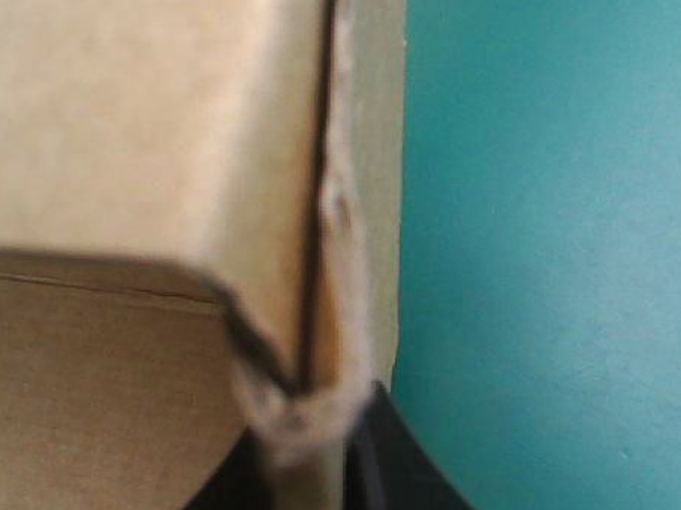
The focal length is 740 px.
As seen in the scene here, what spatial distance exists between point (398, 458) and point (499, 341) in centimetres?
16.9

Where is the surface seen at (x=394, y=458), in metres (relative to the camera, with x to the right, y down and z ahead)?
(0.007, 0.025, 0.093)

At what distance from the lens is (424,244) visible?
271 mm

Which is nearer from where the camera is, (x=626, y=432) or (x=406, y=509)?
(x=406, y=509)

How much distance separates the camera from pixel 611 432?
0.785 ft

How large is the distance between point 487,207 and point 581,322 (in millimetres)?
51

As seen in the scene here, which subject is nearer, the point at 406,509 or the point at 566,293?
the point at 406,509

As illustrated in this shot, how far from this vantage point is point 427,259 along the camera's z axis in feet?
0.89

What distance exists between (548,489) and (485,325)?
0.06 metres

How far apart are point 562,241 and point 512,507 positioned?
0.294ft

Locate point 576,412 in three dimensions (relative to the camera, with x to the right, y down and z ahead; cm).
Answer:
(7.6, 5.1, 24.4)

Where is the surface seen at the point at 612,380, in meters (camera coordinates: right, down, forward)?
(0.087, 0.040, 0.243)

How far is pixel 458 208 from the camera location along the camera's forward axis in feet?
0.89

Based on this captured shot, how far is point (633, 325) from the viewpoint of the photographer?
0.24 meters

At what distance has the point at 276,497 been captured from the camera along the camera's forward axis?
8.4 cm

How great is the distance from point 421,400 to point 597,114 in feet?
0.39

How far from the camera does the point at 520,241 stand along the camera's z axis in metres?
0.26

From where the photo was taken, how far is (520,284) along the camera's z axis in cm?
25.8

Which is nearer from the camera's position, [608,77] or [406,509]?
[406,509]

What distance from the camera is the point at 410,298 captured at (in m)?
0.27

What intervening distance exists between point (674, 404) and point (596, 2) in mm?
145
